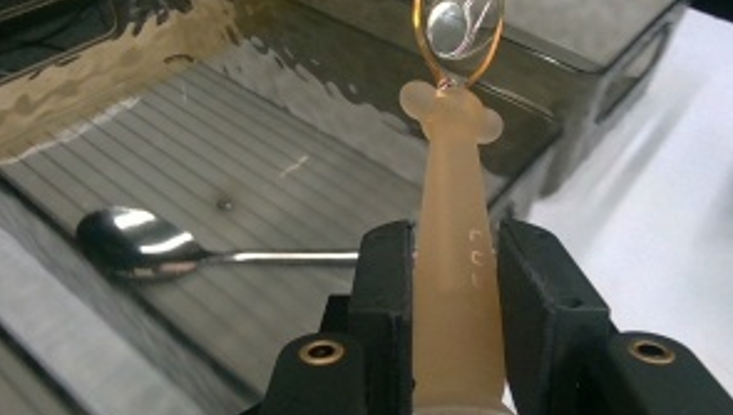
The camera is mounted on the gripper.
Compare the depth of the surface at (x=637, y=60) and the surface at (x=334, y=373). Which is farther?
The surface at (x=637, y=60).
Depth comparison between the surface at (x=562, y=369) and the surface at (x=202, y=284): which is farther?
The surface at (x=202, y=284).
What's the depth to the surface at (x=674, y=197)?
0.288 m.
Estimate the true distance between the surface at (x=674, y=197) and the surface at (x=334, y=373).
0.285 m.
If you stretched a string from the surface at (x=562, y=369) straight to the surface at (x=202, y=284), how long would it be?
0.202 m.
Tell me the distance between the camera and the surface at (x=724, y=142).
0.321 m.
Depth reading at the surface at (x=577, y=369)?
0.069 m.
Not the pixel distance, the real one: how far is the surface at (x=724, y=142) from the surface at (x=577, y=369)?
0.325 m.
